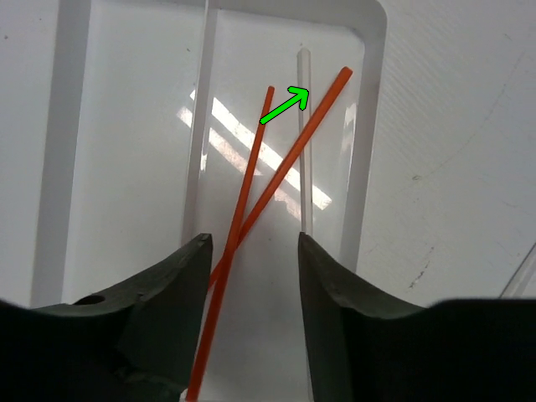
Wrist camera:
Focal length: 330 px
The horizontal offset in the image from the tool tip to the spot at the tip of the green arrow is 3 cm right.
